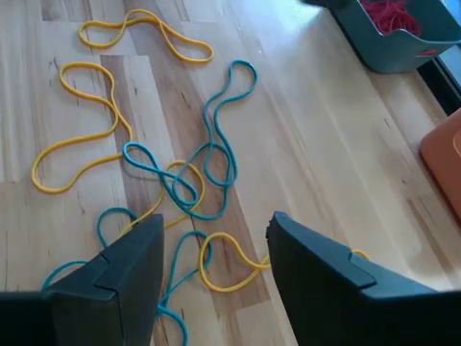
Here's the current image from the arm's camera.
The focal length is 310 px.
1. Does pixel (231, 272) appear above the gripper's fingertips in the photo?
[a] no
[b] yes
[a] no
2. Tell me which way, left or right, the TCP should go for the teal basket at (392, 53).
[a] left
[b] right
[b] right
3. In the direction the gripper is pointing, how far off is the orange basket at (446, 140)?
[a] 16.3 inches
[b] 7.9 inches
[b] 7.9 inches
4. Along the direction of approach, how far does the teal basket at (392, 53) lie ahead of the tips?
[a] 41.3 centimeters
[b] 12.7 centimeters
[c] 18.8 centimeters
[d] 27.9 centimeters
[d] 27.9 centimeters
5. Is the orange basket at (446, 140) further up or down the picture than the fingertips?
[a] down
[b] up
[b] up
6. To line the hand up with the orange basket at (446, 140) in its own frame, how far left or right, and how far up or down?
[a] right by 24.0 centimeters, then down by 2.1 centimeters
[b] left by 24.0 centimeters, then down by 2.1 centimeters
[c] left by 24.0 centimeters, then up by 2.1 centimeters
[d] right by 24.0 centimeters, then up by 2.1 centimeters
[a] right by 24.0 centimeters, then down by 2.1 centimeters
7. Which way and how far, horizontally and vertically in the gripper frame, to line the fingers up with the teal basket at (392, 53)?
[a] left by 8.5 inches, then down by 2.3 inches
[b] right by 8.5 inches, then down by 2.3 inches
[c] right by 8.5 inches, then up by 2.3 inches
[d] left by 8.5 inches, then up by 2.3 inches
[c] right by 8.5 inches, then up by 2.3 inches
